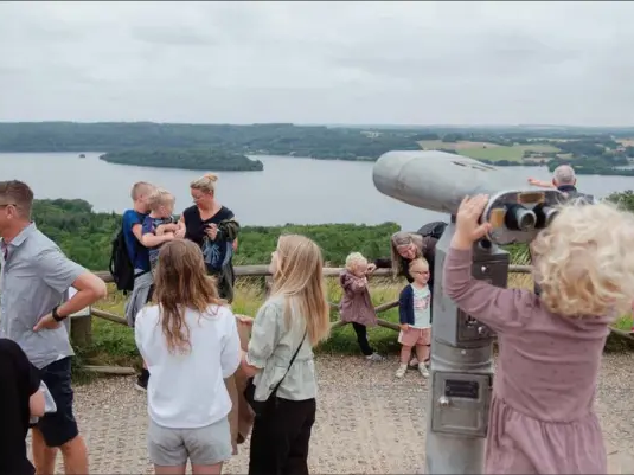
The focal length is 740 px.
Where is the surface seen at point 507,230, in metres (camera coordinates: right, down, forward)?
(0.51, -0.02, 1.97)

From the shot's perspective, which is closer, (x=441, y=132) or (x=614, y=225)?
(x=614, y=225)

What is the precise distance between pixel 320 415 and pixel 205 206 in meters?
1.47

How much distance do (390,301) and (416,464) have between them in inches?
80.2

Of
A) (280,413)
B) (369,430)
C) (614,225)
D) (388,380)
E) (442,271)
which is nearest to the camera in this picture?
(614,225)

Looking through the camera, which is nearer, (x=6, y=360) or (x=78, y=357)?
(x=6, y=360)

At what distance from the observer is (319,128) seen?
7106 millimetres

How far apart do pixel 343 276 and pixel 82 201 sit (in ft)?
10.6

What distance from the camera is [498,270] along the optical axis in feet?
7.34

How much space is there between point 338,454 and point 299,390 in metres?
1.22

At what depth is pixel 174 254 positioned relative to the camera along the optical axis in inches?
105

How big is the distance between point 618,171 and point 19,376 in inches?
203

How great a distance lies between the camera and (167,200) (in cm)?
453

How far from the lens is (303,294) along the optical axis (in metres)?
2.82

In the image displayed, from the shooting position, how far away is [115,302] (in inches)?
237

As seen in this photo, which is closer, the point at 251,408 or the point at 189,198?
the point at 251,408

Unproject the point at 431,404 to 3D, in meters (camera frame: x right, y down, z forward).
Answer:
(0.36, 0.53, 2.35)

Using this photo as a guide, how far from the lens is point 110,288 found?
6108 mm

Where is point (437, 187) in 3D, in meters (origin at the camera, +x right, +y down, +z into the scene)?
(0.36, -0.15, 2.24)

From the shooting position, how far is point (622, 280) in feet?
5.77

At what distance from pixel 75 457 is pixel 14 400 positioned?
82cm

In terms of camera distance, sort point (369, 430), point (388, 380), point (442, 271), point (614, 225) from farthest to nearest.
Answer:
point (388, 380) > point (369, 430) > point (442, 271) > point (614, 225)

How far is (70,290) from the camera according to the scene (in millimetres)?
3286
